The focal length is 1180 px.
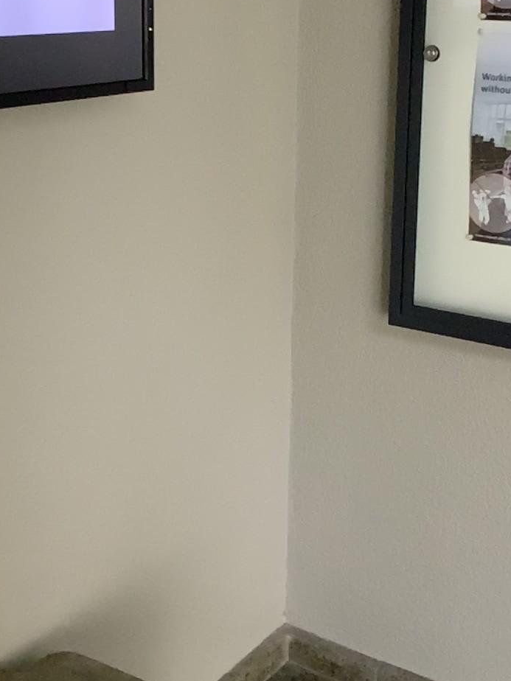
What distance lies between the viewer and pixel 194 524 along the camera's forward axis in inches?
97.3

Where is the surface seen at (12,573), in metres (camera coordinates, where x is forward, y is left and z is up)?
(2.03, 0.41, -0.39)

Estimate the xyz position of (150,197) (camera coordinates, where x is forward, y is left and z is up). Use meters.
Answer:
(2.14, 0.19, 0.26)

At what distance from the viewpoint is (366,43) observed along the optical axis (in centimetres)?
233

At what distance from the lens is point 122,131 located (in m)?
2.04

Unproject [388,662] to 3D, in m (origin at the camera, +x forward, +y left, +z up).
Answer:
(2.70, -0.30, -0.71)

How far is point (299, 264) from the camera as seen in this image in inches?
101

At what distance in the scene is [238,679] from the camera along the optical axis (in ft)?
8.96

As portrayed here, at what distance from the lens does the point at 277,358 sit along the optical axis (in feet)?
8.60

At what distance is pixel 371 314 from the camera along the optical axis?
2.50 m

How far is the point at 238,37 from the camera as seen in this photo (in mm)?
2270

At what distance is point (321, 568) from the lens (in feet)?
9.05
